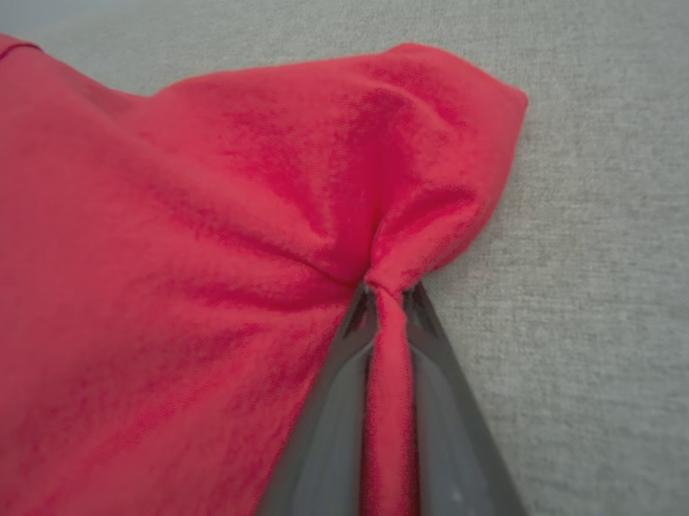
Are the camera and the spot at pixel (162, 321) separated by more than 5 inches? No.
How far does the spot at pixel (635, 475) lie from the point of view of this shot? 2.5 inches.
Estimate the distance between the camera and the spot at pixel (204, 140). 4.2 inches.
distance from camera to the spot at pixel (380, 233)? 3.7 inches.
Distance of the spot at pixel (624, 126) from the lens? 4.0 inches.
